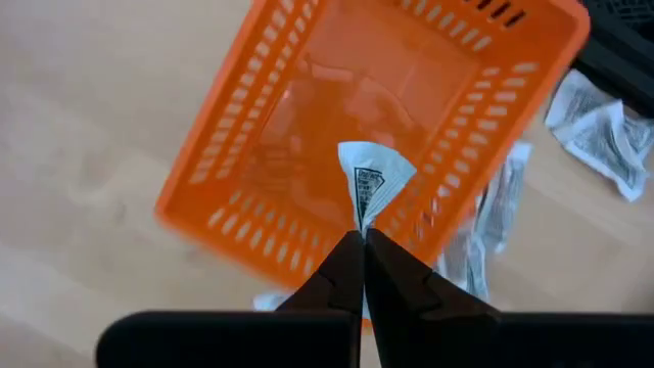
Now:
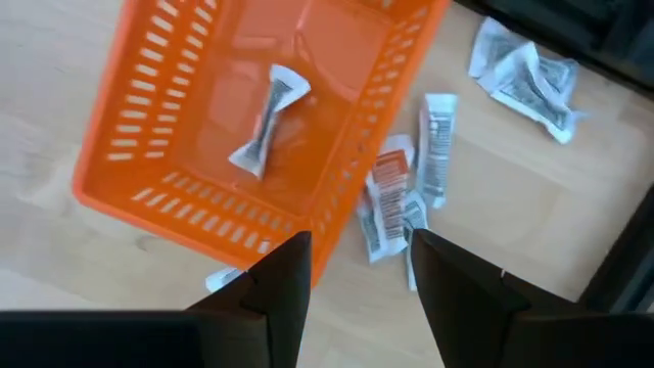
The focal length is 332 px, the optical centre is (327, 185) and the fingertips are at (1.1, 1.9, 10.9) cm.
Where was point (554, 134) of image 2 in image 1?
[623, 191]
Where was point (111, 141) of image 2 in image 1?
[196, 165]
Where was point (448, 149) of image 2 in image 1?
[516, 196]
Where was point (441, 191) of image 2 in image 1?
[505, 237]
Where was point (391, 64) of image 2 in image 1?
[486, 114]
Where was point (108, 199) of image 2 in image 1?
[184, 221]
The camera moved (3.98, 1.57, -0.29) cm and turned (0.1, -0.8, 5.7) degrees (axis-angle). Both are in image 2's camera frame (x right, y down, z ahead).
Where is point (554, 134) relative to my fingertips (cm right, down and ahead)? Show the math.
In image 1: (623, 191)
Lens distortion: small
With the camera's turn undone = (623, 191) rotated by (-0.1, 0.8, -5.7) degrees = (631, 162)
Parallax in x = 631 - 554 = 77 px
Pixels from centre = 631 - 327 = 304 px
Depth = (focal length · move right - pixels from centre · move ahead) / parallax = (332 · 3.98 - 304 · (-0.29)) / 77 = (1321.36 - (-88.16)) / 77 = 1409.52 / 77 = 18.3 cm
Right of the camera ≈ 12.7 cm
Down from the camera ≈ -2.9 cm
Offset = (right, down, depth) - fingertips = (12.7, -2.9, 18.3) - (1.1, 1.9, 10.9) = (11.6, -4.8, 7.4) cm
Between the fingers? no
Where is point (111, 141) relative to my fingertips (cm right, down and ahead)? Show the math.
In image 1: (196, 165)
Lens distortion: small
With the camera's turn undone = (196, 165) rotated by (-0.1, 0.8, -5.7) degrees = (200, 178)
Parallax in x = 200 - 111 = 89 px
Pixels from centre = 200 - 327 = -127 px
Depth = (focal length · move right - pixels from centre · move ahead) / parallax = (332 · 3.98 - (-127) · (-0.29)) / 89 = (1321.36 - 36.83) / 89 = 1284.53 / 89 = 14.4 cm
Right of the camera = (x - centre x) · depth / focal length = (111 - 327) · 14.4 / 332 = -9.4 cm
Down from the camera = (y - centre y) · depth / focal length = (141 - 185) · 14.4 / 332 = -1.9 cm
Offset = (right, down, depth) - fingertips = (-9.4, -1.9, 14.4) - (1.1, 1.9, 10.9) = (-10.5, -3.8, 3.5) cm
Between the fingers? no
